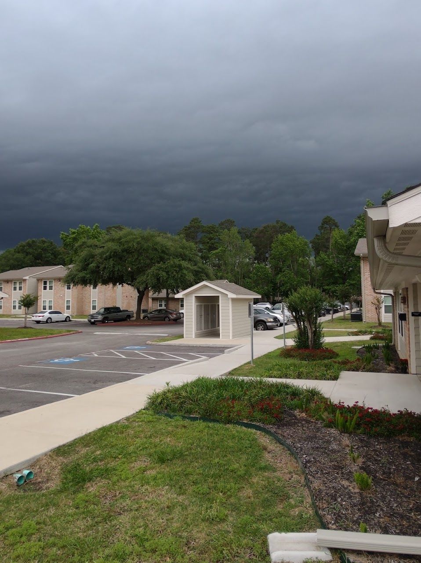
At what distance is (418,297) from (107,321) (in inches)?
1364

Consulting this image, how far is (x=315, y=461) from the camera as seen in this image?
15.8 feet

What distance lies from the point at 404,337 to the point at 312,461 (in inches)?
336

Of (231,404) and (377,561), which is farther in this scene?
(231,404)

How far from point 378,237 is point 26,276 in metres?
60.3

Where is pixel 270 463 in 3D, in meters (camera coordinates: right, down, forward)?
(0.76, 2.30, 5.00)

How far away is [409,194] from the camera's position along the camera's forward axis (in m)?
3.09

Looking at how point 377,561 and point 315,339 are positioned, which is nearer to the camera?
point 377,561

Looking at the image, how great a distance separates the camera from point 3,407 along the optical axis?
804 centimetres

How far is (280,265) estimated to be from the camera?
62344 millimetres

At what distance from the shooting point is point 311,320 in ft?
48.5

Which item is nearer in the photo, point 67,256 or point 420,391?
point 420,391

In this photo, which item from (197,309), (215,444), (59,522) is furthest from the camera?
(197,309)

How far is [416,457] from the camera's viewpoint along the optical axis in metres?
4.87

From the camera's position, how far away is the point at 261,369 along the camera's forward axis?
11664 mm

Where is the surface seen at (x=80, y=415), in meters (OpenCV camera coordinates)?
(-2.36, 2.43, 7.18)

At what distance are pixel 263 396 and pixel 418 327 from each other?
449cm

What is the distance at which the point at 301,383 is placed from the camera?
9.30 m

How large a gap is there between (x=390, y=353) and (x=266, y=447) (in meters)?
9.62

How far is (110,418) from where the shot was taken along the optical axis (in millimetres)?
6992

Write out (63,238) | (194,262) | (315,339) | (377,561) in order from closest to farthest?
(377,561), (315,339), (194,262), (63,238)

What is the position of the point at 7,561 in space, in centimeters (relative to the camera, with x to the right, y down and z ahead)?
(-164, 225, 319)

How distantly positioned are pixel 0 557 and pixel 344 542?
2.80m
